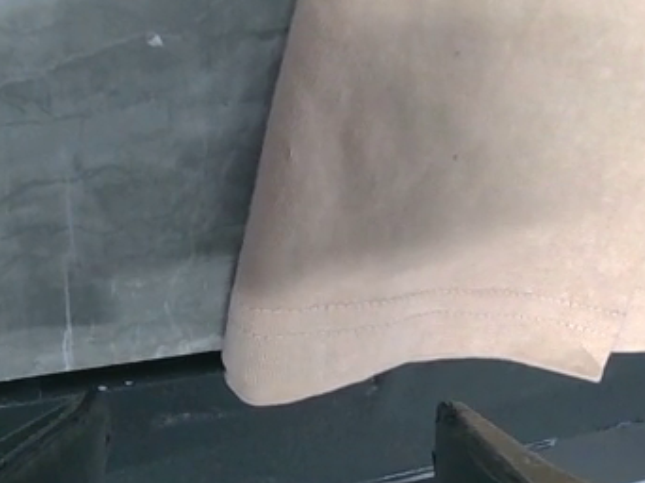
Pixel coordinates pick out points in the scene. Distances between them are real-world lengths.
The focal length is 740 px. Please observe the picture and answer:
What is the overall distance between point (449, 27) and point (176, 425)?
0.12 m

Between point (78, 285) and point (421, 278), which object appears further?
point (421, 278)

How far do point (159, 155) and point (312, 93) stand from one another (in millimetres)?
32

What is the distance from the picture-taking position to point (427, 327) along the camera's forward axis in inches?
7.71

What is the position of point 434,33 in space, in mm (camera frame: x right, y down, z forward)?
(22, -40, 149)

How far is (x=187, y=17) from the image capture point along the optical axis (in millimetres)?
130

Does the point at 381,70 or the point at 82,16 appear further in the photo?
the point at 381,70

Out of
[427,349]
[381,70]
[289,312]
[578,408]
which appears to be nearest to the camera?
[381,70]

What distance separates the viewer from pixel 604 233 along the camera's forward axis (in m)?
0.20

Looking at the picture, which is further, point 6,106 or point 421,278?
point 421,278

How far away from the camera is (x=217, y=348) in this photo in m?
0.18

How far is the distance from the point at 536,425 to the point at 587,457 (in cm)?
4.6

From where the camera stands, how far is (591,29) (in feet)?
0.53

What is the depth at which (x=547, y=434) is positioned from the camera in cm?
26.5

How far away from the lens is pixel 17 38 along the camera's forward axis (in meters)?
0.12

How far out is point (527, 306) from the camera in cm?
20.3

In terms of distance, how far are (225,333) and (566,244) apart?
0.09 metres

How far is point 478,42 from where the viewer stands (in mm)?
155

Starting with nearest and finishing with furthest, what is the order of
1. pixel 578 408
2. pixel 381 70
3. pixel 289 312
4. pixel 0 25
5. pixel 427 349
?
1. pixel 0 25
2. pixel 381 70
3. pixel 289 312
4. pixel 427 349
5. pixel 578 408

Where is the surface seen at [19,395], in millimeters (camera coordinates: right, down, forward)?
(-72, 37, 170)

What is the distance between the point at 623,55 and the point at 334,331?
9.0 cm

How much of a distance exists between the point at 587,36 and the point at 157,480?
15.7 cm

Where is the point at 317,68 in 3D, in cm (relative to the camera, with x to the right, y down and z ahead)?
(-0.1, -3.2, 14.5)
